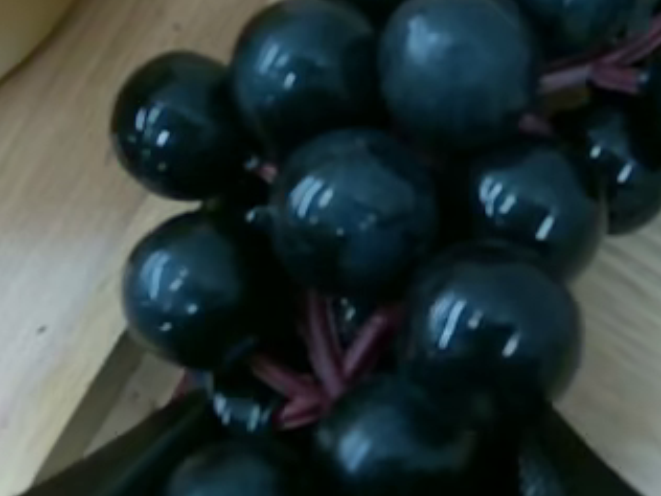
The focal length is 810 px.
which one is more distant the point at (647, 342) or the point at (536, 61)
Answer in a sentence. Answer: In this photo, of the point at (647, 342) and the point at (536, 61), the more distant one is the point at (647, 342).
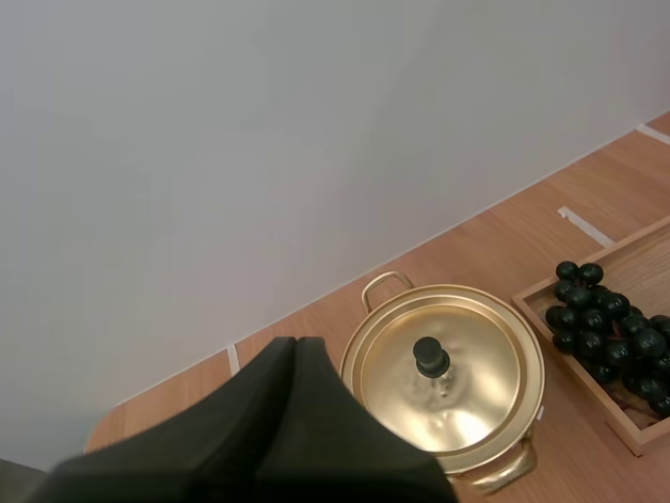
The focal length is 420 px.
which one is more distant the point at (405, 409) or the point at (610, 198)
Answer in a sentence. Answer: In this photo, of the point at (405, 409) and the point at (610, 198), the more distant one is the point at (610, 198).
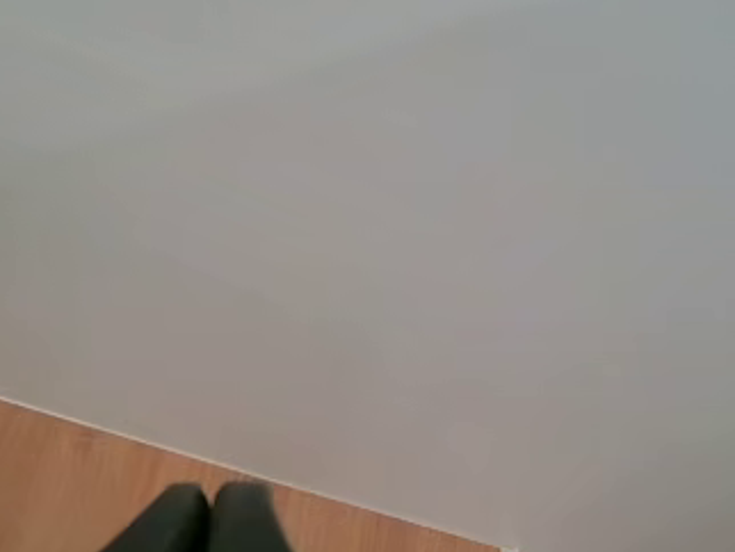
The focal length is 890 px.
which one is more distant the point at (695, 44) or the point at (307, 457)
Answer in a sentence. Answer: In this photo, of the point at (695, 44) and the point at (307, 457), the more distant one is the point at (307, 457).
